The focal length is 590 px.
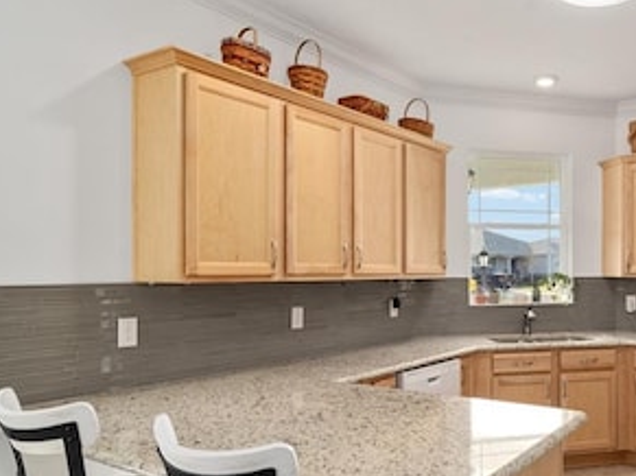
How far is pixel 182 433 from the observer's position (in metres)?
1.98

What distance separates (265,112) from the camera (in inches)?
120

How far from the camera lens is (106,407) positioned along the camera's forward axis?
249 cm

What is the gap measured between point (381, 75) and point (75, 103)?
2.13 metres

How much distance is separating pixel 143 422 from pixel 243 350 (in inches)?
46.3

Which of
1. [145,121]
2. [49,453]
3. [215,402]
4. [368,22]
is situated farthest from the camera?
[368,22]

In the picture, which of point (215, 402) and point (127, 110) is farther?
point (127, 110)

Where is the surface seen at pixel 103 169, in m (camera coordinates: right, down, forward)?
(-0.86, -0.28, 2.86)

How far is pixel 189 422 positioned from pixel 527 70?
3.33 metres

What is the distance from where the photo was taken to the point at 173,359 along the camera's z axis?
9.96 ft

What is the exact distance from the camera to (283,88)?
3.11m

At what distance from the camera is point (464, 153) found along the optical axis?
4.71 metres

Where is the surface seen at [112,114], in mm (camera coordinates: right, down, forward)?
(-832, -518, 2908)

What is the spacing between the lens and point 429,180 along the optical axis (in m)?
4.06

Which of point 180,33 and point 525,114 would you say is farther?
point 525,114

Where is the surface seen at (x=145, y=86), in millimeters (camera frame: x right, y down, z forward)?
(-701, -648, 2914)

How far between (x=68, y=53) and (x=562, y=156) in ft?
11.7

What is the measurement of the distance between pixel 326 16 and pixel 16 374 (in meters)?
2.35

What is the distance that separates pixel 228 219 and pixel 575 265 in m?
3.09

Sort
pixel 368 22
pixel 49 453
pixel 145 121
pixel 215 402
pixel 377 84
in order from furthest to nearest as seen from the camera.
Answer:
pixel 377 84, pixel 368 22, pixel 145 121, pixel 215 402, pixel 49 453

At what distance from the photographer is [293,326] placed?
3.64m

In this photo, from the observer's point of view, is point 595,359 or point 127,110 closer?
point 127,110

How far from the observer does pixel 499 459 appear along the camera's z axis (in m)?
1.42
